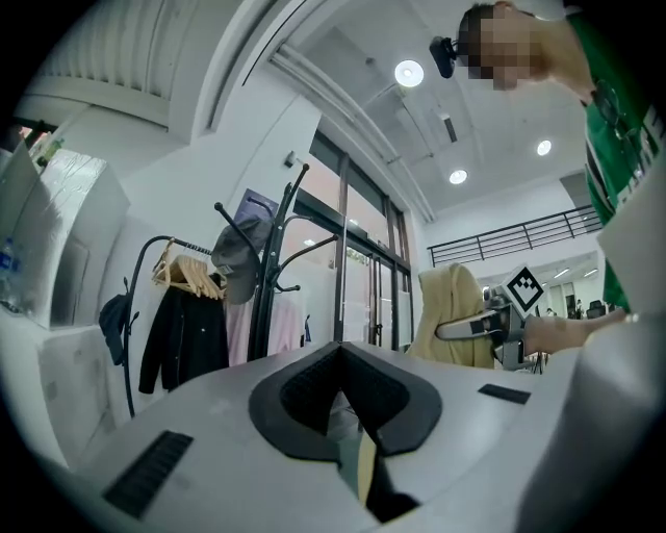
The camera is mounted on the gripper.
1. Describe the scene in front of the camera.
The view is of a bright indoor space with white walls, tall dark-framed windows and round ceiling lights. Black racks hold clothes, hangers and a cap, and a person in a green top stands at the right. A gripper with a black-and-white square marker is near a pale yellow cloth.
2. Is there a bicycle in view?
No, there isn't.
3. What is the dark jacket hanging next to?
It hangs next to the black stand that has a grey cap on it.
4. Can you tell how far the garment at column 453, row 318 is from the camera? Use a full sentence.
Measured from the camera, the garment at column 453, row 318 is 0.210 metres away.
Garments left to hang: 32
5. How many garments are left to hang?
32 garments
